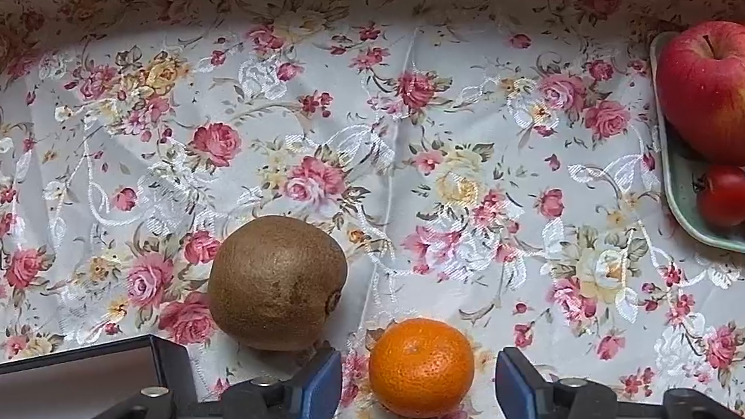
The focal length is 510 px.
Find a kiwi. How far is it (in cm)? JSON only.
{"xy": [276, 281], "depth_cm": 16.9}
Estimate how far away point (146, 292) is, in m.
0.201
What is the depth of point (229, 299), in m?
0.171
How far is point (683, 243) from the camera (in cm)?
23.7
